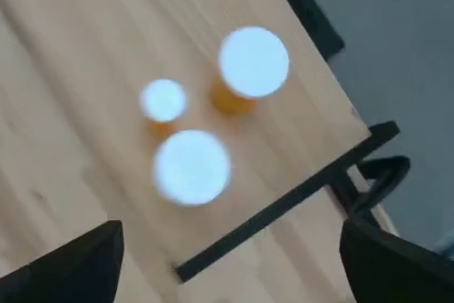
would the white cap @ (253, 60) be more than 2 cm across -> yes
